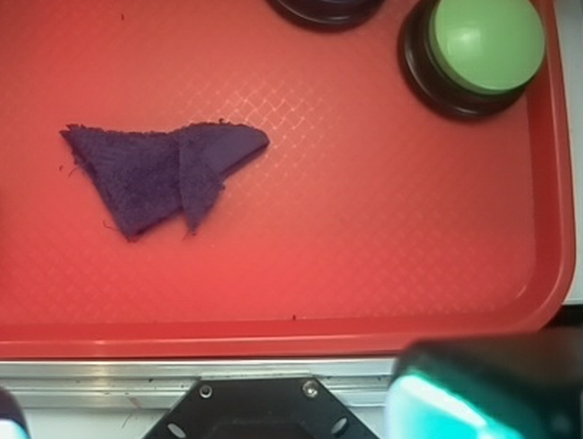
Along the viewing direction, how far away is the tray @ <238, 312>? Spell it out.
Twenty-eight centimetres.

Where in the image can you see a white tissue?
No white tissue in this image.

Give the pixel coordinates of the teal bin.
No teal bin visible.

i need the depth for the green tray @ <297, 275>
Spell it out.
No green tray visible.

